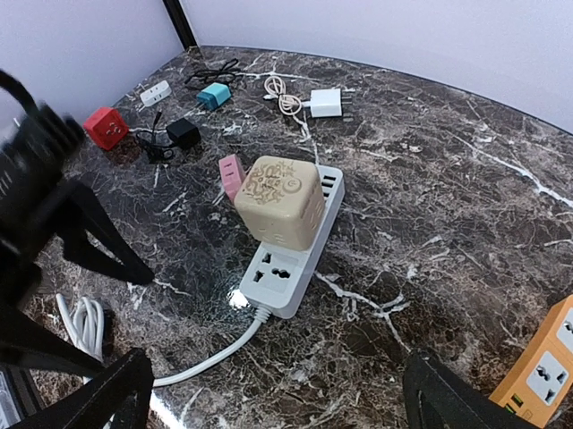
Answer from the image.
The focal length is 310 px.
1. Please determine whether the white power strip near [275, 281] exceeds 7.2 cm in straight-line distance from the gripper's fingertips. True or false?
true
2. On the screen, to get to the white power strip, which vertical direction does the beige cube plug need to take?
down
